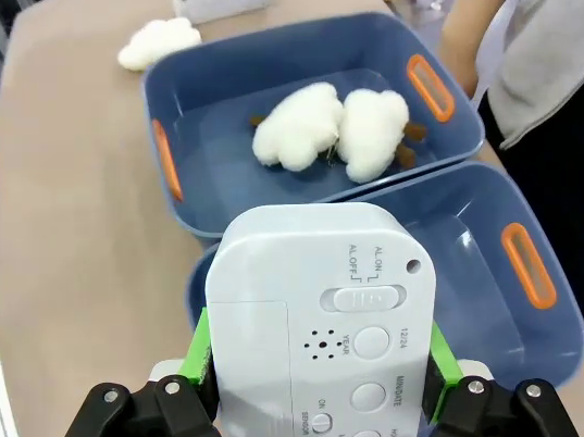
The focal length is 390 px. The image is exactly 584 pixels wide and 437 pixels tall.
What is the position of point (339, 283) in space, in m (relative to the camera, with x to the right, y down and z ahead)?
(0.013, 0.017, 0.105)

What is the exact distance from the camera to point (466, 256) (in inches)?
14.13

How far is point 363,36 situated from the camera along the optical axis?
408mm

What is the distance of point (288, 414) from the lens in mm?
111

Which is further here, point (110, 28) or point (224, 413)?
point (110, 28)

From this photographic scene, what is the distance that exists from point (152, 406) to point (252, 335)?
1.36 inches

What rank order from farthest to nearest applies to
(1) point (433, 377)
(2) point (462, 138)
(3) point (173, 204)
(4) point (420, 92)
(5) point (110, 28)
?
(5) point (110, 28)
(4) point (420, 92)
(2) point (462, 138)
(3) point (173, 204)
(1) point (433, 377)

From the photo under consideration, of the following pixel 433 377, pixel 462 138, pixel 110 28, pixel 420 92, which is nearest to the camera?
pixel 433 377

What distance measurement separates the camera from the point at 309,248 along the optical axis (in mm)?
104

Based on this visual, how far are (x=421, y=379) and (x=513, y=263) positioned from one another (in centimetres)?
25.4

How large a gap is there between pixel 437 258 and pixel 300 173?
0.520 feet

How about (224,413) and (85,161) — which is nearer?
(224,413)

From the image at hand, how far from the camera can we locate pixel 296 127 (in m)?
0.36

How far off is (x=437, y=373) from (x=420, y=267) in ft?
0.11

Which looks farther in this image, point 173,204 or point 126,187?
point 126,187

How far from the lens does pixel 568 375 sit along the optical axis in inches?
9.32

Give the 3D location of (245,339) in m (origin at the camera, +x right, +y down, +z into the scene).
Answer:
(-0.013, 0.034, 0.108)

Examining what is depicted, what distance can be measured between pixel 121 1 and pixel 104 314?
1.625 feet

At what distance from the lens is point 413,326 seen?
0.353 feet

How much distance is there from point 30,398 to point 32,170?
0.26 metres

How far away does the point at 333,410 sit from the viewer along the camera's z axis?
0.363 ft

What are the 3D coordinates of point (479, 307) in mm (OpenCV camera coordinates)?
(176, 83, 337)

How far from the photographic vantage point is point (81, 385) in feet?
1.00
